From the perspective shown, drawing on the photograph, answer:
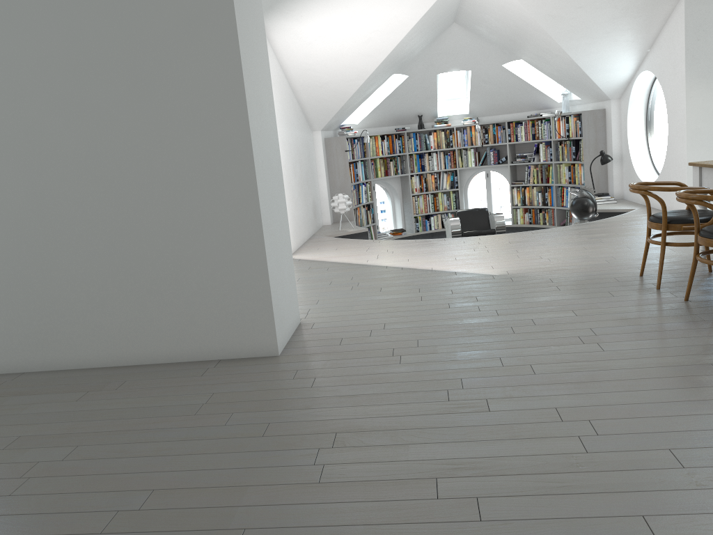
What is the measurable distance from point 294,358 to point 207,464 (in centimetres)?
121

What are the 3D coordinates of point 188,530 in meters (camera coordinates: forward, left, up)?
(2.07, 0.56, -0.94)

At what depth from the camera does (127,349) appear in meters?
3.83

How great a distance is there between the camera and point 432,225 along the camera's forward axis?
38.1 feet

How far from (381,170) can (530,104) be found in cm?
283

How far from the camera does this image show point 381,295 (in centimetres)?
495

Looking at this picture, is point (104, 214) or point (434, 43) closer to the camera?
point (104, 214)

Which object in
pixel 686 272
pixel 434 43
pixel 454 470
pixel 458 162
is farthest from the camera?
pixel 458 162

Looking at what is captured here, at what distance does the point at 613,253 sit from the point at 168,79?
13.6 feet

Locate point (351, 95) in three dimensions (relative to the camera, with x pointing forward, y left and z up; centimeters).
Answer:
(852, 7, 211)

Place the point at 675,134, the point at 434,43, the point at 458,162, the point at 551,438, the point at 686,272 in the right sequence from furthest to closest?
the point at 458,162 → the point at 434,43 → the point at 675,134 → the point at 686,272 → the point at 551,438

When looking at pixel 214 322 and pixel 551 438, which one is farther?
pixel 214 322

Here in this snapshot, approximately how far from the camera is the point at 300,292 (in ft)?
17.6

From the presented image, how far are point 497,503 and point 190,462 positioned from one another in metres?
1.25

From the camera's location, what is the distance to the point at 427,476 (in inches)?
88.2

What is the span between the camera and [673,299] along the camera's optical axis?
4047 mm

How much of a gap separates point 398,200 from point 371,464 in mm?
9539

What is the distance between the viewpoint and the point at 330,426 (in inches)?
107

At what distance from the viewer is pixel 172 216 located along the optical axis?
144 inches

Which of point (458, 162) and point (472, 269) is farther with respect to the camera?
point (458, 162)

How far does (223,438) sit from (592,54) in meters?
7.04

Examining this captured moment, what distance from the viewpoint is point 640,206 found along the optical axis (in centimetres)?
833

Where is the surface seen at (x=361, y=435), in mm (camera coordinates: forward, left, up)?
(2616, -19, -788)
